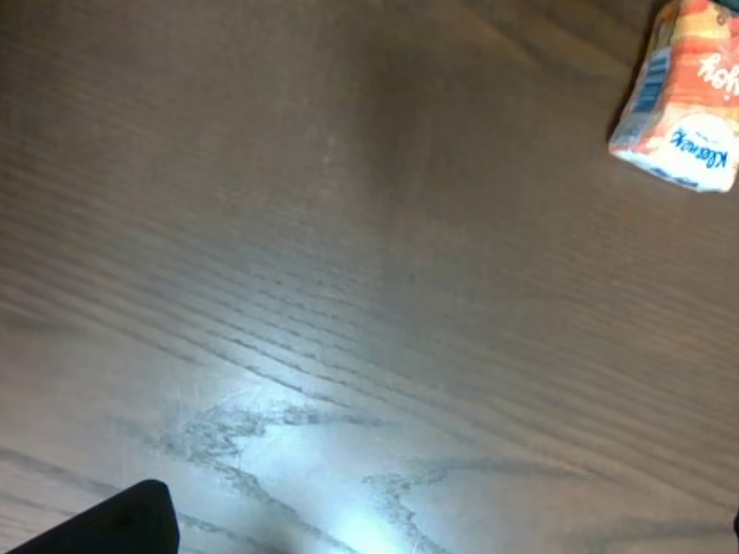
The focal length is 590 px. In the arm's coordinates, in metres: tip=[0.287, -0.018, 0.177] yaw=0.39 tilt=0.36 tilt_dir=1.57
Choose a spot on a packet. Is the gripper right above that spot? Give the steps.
Packet: at (683, 133)
Spot straight below the gripper: (391, 331)
Offset right in the image: about 0.123 m
Offset up in the image: about 0.090 m
Image right, in the arm's axes = (cos(yaw), sin(yaw)) = (cos(0.39), sin(0.39)) = (0.925, 0.380)
Image up, in the arm's axes = (-sin(yaw), cos(yaw)) = (-0.380, 0.925)
Move = offset right * image right + offset up * image up = 0.123 * (0.925, 0.380) + 0.090 * (-0.380, 0.925) = (0.080, 0.130) m
Goal = tip + move = (0.287, -0.018) + (0.080, 0.130) = (0.367, 0.112) m
Length of the move = sqrt(0.080^2 + 0.130^2) = 0.153 m
Lined up (within 0.02 m)? 0.153 >= 0.02, so no
